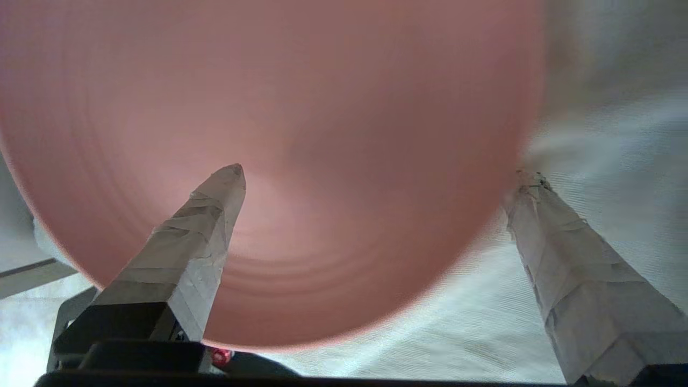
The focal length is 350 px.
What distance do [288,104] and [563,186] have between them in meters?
0.110

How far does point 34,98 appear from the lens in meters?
0.136

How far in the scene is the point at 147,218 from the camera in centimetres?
15.2

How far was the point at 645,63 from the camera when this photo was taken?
0.102 meters

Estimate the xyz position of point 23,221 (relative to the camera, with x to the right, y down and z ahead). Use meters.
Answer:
(-0.188, 0.015, 0.197)

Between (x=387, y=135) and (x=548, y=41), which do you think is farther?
(x=387, y=135)

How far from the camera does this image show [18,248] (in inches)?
7.88

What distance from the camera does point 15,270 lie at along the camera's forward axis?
7.98 inches

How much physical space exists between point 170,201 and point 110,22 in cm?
8.1

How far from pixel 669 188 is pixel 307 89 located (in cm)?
13.0

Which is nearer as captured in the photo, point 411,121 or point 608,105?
point 608,105

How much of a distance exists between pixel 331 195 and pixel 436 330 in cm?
6.8

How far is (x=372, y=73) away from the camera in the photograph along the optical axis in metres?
0.137

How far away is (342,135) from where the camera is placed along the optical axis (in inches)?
5.73

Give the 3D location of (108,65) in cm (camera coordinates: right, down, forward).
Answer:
(-10.4, -5.7, 14.8)

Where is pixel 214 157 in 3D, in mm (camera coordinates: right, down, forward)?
(-60, -17, 155)

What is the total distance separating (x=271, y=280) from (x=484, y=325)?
0.279 ft

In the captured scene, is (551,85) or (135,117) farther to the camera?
(135,117)

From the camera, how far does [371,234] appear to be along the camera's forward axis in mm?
135

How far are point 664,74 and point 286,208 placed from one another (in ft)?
0.441

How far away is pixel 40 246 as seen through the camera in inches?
8.23
